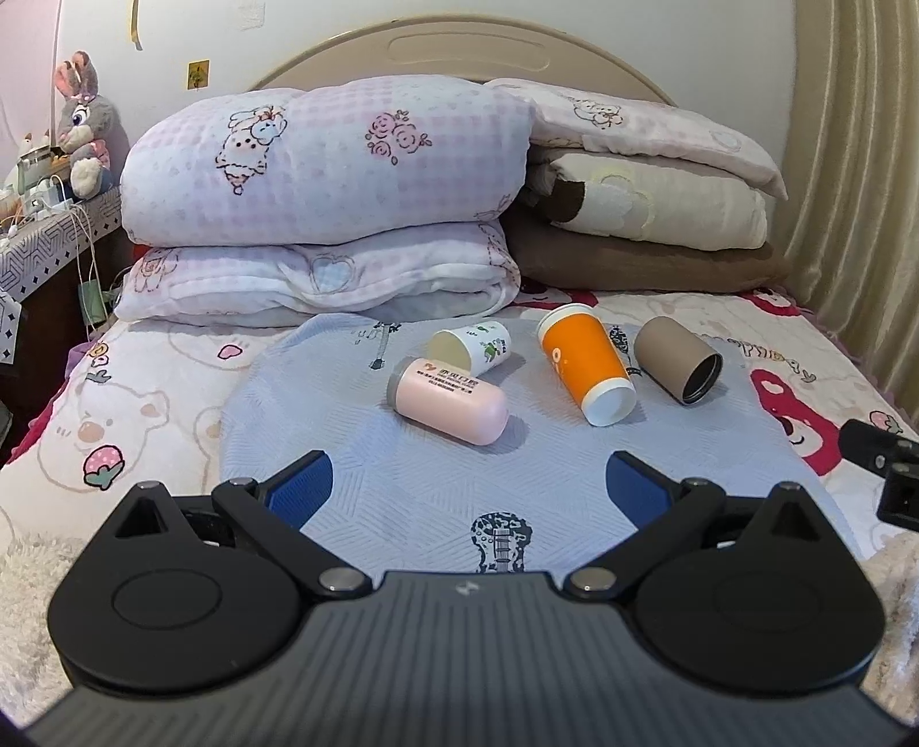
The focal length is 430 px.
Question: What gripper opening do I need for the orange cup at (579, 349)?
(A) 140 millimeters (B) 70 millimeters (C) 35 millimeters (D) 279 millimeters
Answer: (B)

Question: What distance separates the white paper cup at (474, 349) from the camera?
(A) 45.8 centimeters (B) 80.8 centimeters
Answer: (A)

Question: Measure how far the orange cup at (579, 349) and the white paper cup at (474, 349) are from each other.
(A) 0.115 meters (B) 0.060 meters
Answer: (A)

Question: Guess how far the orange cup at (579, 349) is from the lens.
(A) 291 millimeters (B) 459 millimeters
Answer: (B)

